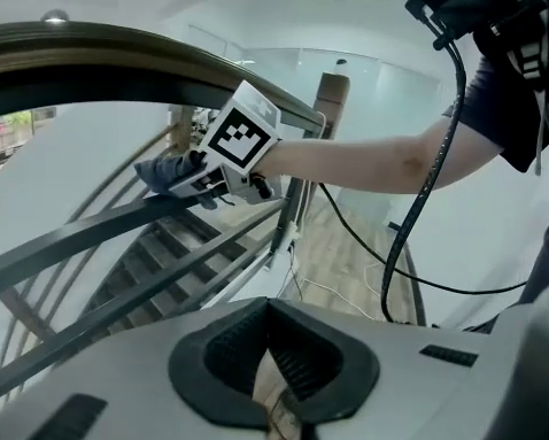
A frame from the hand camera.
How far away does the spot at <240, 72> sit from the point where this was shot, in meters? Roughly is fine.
0.21 m
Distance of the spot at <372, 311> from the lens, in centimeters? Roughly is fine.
108 cm
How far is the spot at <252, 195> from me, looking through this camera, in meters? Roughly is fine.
0.26 m
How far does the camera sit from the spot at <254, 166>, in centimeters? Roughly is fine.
22 cm
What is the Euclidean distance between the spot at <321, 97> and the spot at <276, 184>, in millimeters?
787 mm
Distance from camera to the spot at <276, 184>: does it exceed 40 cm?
no
